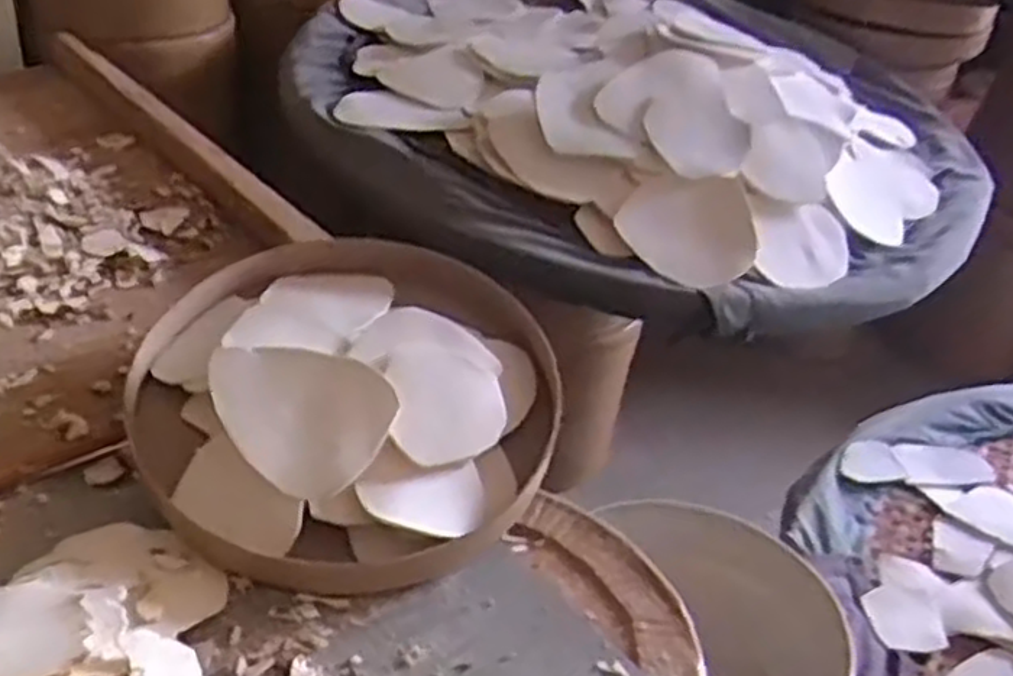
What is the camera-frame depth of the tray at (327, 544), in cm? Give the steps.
Edges: (123, 417), (560, 417)
Actual size across the line of sight ≈ 31.7 cm
Size in pixels = 560 - 123 = 437 px
Focal length ≈ 960 px
Distance = focal length * actual size / size in pixels = 960 * 31.7 / 437 = 69.6 cm
